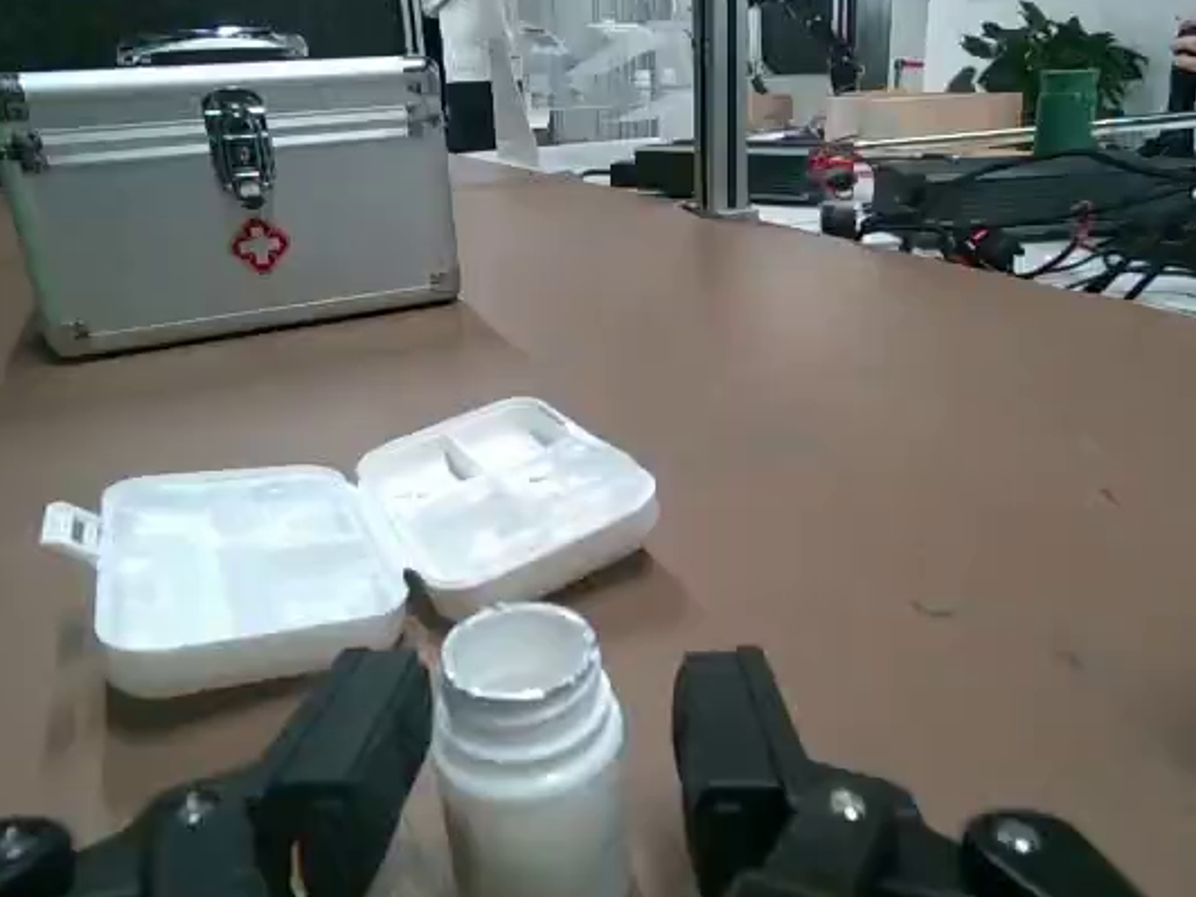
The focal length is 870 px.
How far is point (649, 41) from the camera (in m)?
1.445
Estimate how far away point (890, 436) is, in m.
0.354
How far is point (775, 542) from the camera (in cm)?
28.0
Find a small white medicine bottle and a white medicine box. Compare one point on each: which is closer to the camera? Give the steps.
Small white medicine bottle: at (530, 756), depth ~ 13.6 cm
White medicine box: at (354, 535), depth ~ 26.7 cm
Compare the depths: 13.6 < 26.7
Closer to the camera: small white medicine bottle
